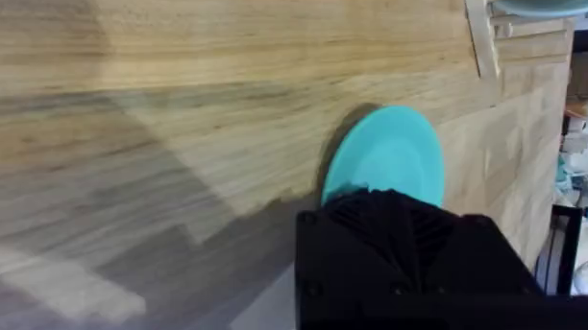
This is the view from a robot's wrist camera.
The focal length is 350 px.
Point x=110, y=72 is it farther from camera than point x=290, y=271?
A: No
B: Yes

A

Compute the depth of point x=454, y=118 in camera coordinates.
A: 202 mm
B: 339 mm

B

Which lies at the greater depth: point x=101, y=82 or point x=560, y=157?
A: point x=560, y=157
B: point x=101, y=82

A

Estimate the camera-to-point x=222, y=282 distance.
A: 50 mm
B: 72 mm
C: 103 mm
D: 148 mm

D

